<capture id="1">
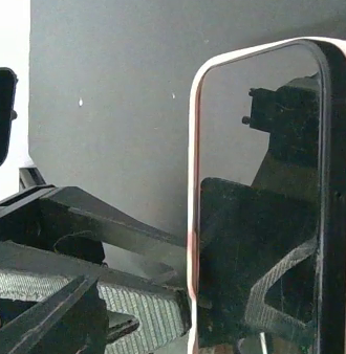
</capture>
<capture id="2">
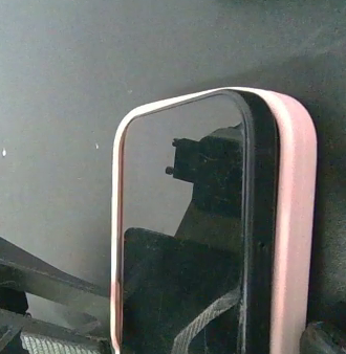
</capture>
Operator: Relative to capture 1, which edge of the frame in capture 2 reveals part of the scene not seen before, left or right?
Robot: Right.
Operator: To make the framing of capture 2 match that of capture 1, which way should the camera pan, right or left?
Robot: Left.
